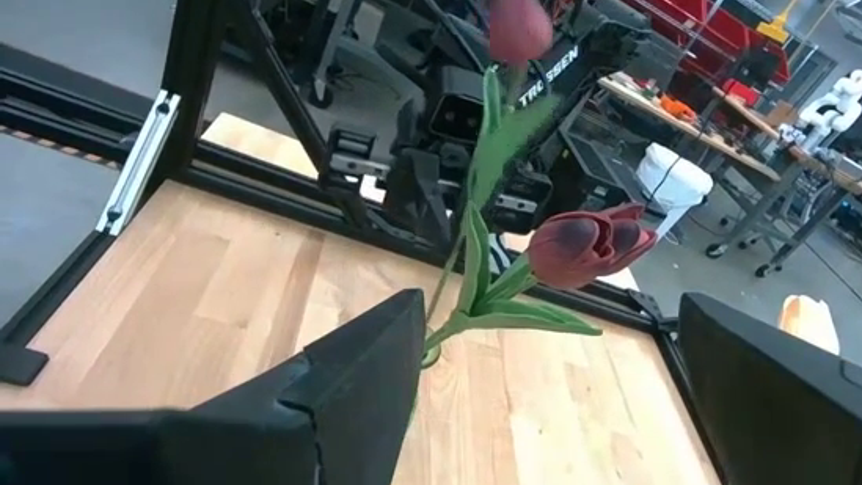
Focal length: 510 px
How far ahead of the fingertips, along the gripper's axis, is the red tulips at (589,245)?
11 centimeters
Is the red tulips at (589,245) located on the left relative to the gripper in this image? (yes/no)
no
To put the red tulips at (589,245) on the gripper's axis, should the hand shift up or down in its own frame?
down
